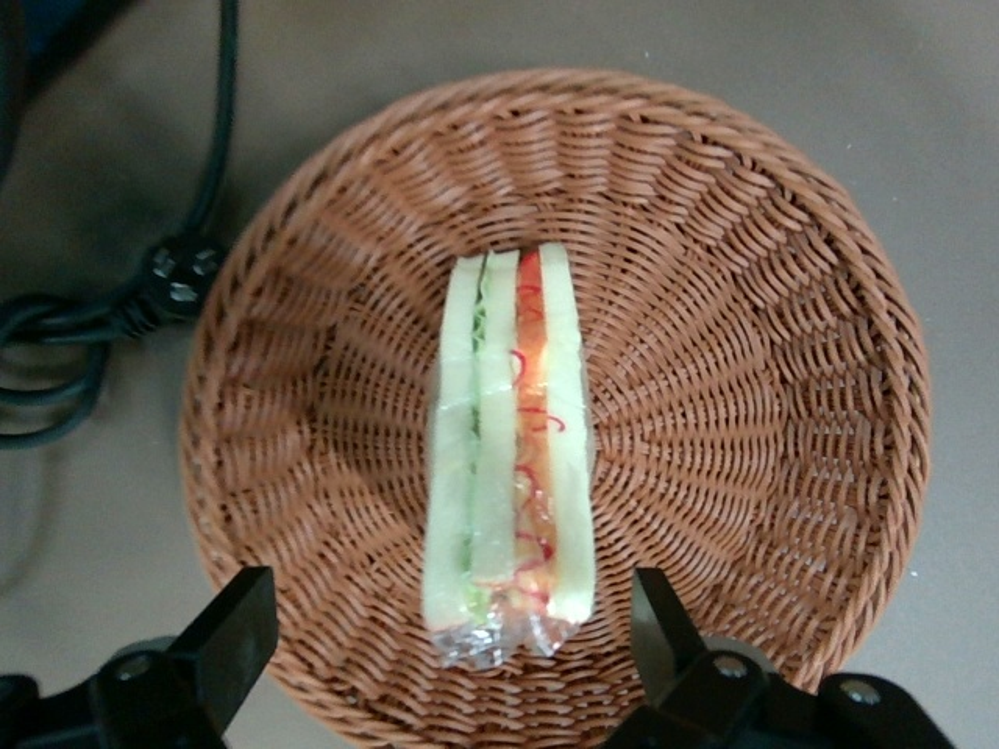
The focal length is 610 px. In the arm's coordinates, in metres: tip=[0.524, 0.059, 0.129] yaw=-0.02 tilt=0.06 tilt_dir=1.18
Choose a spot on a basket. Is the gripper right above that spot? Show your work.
Basket: at (781, 312)
Spot straight below the gripper: (459, 569)
Offset right in the picture ≈ 0.137 m
Offset up in the picture ≈ 0.071 m
Picture right, in the arm's axes = (cos(yaw), sin(yaw)) = (cos(-0.02), sin(-0.02)) = (1.000, -0.020)
Picture up, in the arm's axes = (-sin(yaw), cos(yaw)) = (0.020, 1.000)
Move = offset right * picture right + offset up * picture up = 0.137 * (1.000, -0.020) + 0.071 * (0.020, 1.000) = (0.138, 0.068) m
Goal = tip + move = (0.524, 0.059) + (0.138, 0.068) = (0.662, 0.127) m
Distance to move = sqrt(0.138^2 + 0.068^2) = 0.154 m
Lined up (within 0.02 m)? 0.154 >= 0.02, so no
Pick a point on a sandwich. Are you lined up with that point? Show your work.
Sandwich: at (511, 453)
Spot straight below the gripper: (459, 569)
Offset right in the picture ≈ 0.015 m
Offset up in the picture ≈ 0.027 m
Picture right, in the arm's axes = (cos(yaw), sin(yaw)) = (cos(-0.02), sin(-0.02)) = (1.000, -0.020)
Picture up, in the arm's axes = (-sin(yaw), cos(yaw)) = (0.020, 1.000)
Move = offset right * picture right + offset up * picture up = 0.015 * (1.000, -0.020) + 0.027 * (0.020, 1.000) = (0.016, 0.027) m
Goal = tip + move = (0.524, 0.059) + (0.016, 0.027) = (0.540, 0.086) m
Distance to move = sqrt(0.016^2 + 0.027^2) = 0.031 m
Lined up (within 0.02 m)? 0.031 >= 0.02, so no
